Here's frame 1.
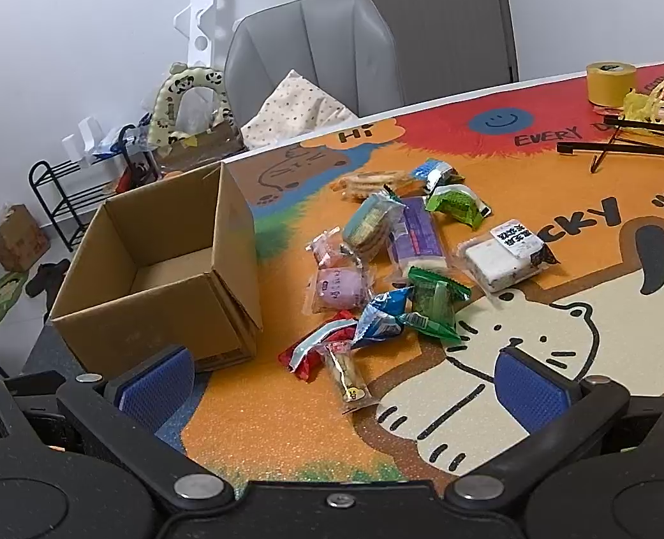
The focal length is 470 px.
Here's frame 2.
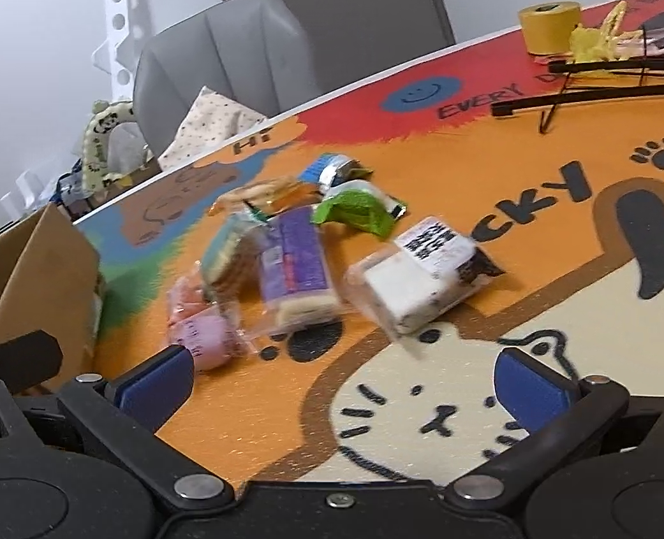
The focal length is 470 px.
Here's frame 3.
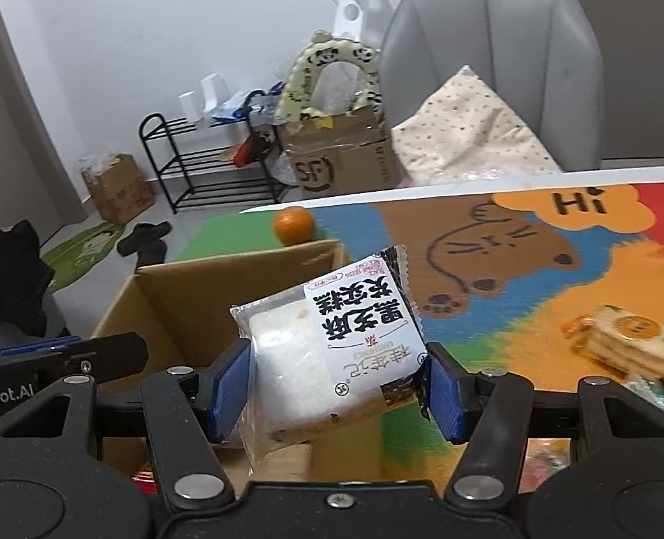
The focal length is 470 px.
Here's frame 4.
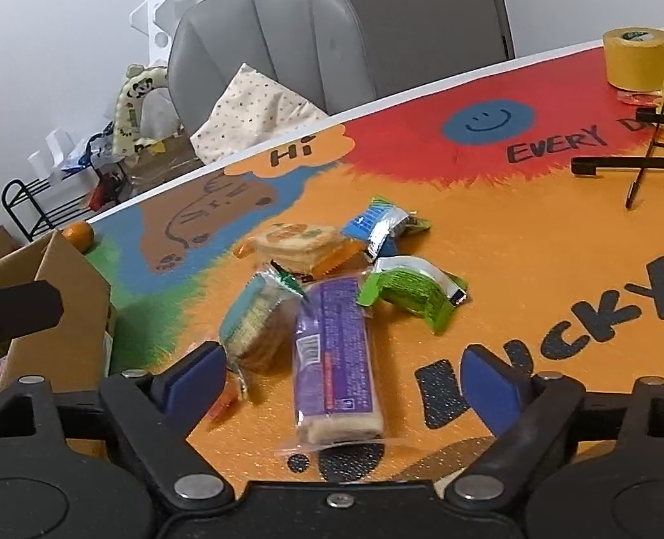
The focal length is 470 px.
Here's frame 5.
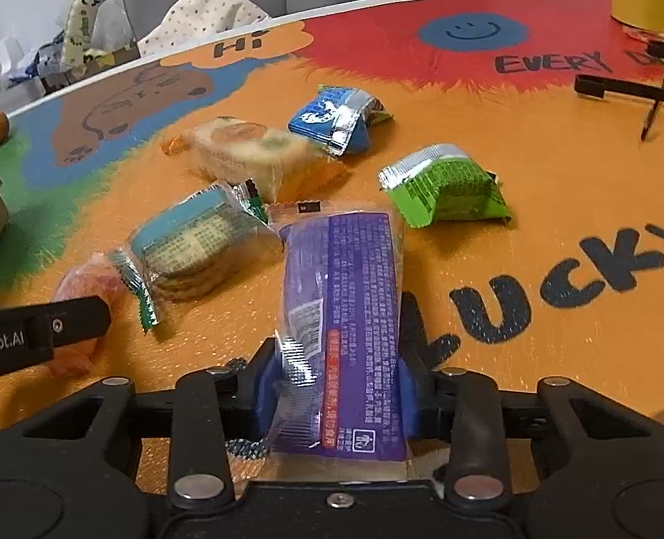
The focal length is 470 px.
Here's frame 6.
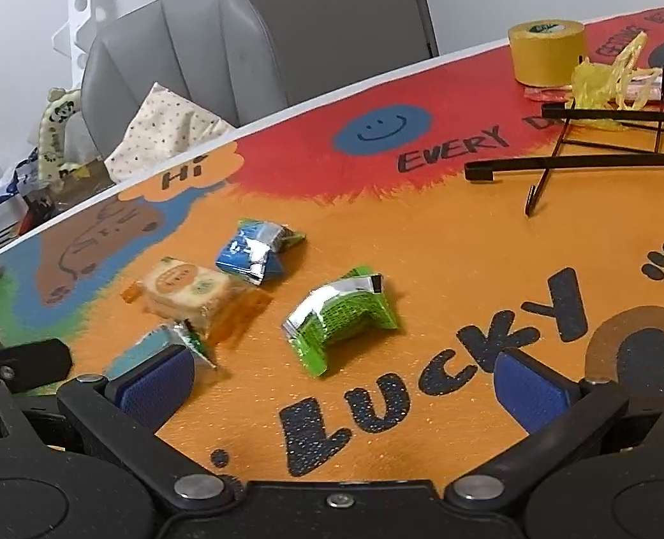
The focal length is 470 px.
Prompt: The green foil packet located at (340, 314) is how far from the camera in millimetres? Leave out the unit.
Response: 242

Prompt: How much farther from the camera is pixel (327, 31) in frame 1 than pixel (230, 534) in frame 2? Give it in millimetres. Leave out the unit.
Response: 1097

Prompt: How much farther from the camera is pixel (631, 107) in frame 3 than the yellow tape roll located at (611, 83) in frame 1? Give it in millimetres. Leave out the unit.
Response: 1042

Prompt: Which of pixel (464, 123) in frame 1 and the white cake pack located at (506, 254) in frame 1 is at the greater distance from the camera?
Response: pixel (464, 123) in frame 1

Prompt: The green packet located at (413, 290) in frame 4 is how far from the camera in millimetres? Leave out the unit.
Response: 276

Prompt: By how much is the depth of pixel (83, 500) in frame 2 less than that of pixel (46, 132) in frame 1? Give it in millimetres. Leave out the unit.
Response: 2060

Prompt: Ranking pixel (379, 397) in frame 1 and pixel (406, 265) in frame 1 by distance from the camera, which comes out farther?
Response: pixel (406, 265) in frame 1

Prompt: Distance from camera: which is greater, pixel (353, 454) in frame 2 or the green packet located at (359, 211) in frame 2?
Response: green packet located at (359, 211) in frame 2

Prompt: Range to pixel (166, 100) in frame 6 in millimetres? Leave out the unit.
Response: 951

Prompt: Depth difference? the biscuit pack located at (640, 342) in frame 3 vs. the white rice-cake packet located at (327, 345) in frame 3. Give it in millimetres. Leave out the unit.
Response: 112

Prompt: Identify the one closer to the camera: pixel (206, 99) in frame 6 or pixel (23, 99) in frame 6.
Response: pixel (206, 99) in frame 6

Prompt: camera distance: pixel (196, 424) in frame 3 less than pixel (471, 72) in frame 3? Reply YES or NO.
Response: YES

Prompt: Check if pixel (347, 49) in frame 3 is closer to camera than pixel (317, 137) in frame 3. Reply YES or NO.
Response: YES

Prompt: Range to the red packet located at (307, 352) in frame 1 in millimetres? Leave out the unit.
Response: 367

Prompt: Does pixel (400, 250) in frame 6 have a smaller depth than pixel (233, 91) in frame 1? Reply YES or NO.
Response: YES

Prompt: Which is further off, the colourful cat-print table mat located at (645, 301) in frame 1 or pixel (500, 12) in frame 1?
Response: pixel (500, 12) in frame 1

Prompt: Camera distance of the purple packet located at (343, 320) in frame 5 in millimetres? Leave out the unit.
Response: 137

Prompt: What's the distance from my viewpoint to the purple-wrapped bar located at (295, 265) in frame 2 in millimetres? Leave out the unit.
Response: 297

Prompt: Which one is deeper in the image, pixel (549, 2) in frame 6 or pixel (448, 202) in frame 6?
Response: pixel (549, 2) in frame 6

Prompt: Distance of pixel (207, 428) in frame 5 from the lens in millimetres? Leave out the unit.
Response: 76

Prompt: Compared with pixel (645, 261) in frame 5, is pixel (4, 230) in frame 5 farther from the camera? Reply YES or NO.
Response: YES

